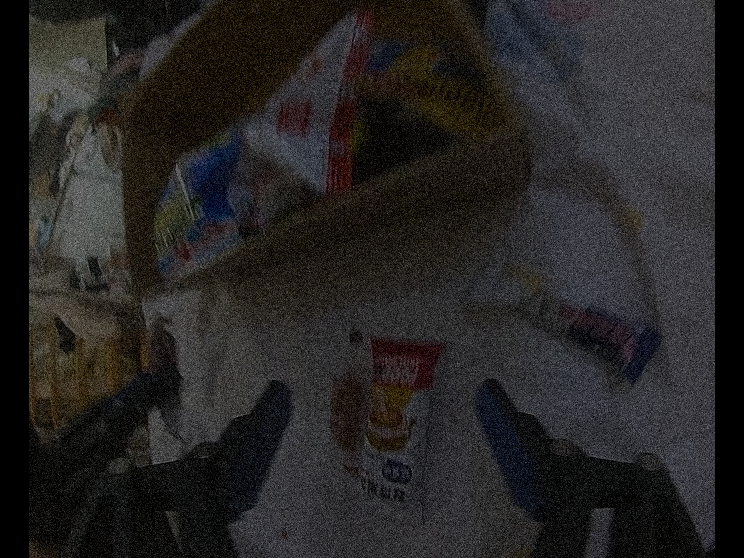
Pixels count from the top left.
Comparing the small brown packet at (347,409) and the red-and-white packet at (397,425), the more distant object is the small brown packet.
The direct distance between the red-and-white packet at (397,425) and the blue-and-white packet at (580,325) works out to 4.0 inches.
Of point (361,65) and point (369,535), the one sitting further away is point (369,535).
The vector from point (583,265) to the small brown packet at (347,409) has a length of 6.0 inches.
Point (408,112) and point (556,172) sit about 3.3 inches from each other.
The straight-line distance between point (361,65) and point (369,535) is 10.2 inches.
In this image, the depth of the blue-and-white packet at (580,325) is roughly 4.3 inches.
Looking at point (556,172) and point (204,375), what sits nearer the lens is point (556,172).
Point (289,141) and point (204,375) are 10.5 inches apart.
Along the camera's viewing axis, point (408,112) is 4.8 inches out.
